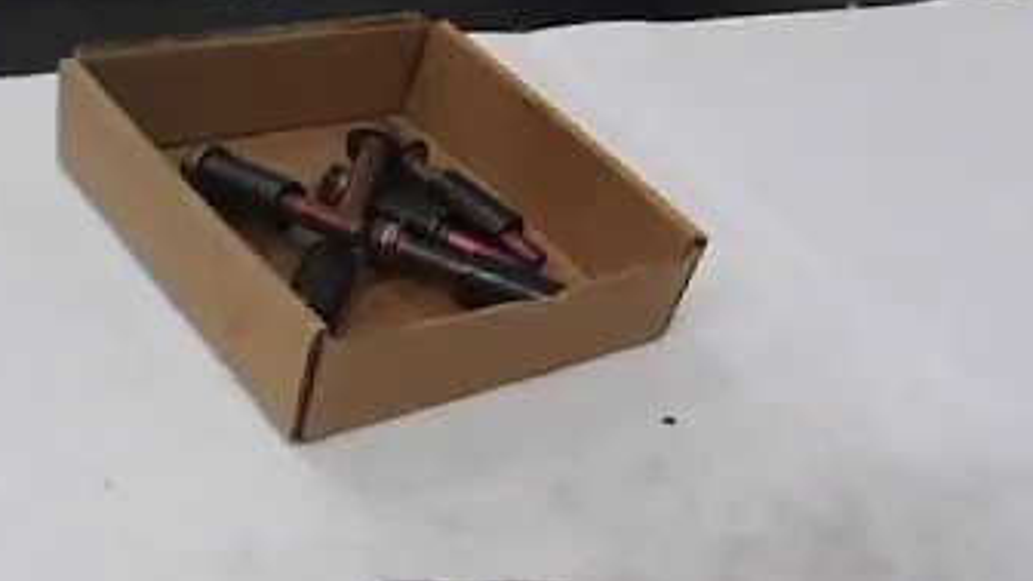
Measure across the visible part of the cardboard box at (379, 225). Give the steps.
Physical size ≈ 16.9 cm
Endpoints: (133, 250), (659, 197)
Size in pixels = sqrt((659 - 133)^2 + (250 - 197)^2) = 529 px
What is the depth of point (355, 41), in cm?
55.2
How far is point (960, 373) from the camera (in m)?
0.53
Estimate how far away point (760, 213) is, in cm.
58.9
